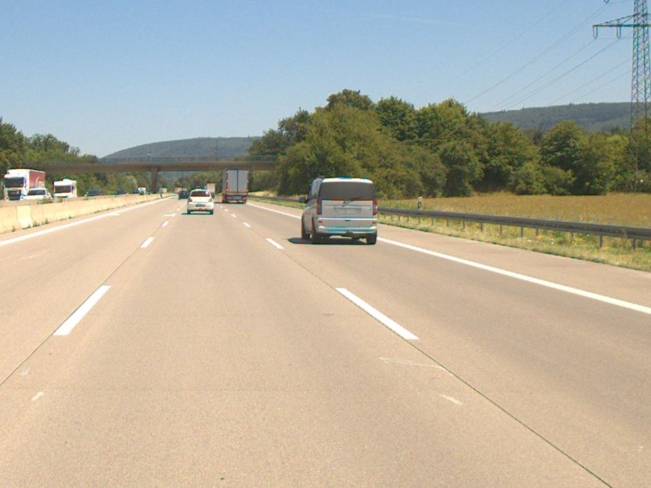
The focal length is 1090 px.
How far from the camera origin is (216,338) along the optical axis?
11402 mm

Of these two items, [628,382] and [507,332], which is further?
[507,332]

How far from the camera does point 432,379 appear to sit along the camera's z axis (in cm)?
926

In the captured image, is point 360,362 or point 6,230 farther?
point 6,230

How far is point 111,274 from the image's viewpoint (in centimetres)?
1965

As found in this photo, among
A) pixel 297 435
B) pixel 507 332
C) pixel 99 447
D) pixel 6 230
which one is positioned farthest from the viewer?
pixel 6 230

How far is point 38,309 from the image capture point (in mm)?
13848

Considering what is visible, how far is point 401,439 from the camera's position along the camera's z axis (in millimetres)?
6984

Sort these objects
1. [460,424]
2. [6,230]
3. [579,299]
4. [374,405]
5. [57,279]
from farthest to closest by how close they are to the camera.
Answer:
[6,230] → [57,279] → [579,299] → [374,405] → [460,424]

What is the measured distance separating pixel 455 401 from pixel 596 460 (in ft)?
5.99

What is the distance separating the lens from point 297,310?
14.4m

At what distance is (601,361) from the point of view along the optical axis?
10.4 meters

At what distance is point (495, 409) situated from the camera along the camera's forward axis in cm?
796

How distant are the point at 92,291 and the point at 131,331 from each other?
480 cm

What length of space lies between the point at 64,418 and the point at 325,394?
208 cm

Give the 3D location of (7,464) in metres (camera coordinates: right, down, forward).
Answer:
(-1.80, 1.19, 6.11)

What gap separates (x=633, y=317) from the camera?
1424cm

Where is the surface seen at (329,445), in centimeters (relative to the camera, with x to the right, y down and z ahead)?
(2, 116, 671)

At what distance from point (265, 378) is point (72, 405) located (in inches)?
74.3

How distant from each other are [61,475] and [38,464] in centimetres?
27

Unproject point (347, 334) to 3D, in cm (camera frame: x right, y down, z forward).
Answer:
(24, 93, 1202)

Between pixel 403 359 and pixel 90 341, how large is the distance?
3.20 metres

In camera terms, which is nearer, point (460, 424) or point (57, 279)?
point (460, 424)
